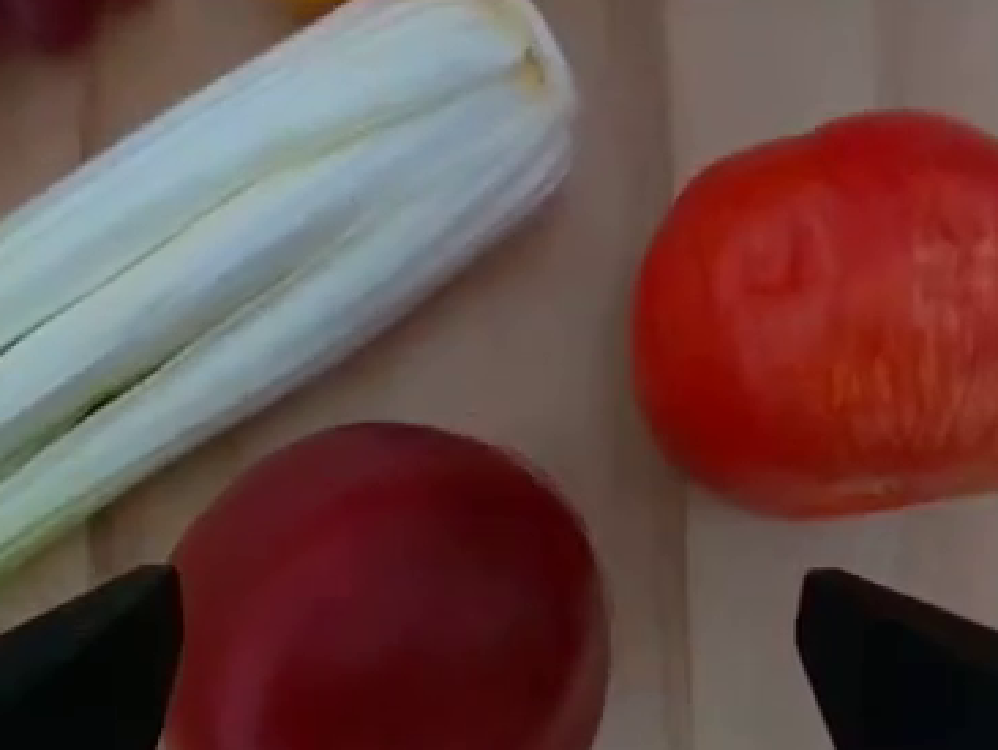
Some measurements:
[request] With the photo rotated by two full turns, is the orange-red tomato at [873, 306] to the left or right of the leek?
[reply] right
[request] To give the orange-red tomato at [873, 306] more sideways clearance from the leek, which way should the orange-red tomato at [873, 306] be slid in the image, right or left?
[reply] right
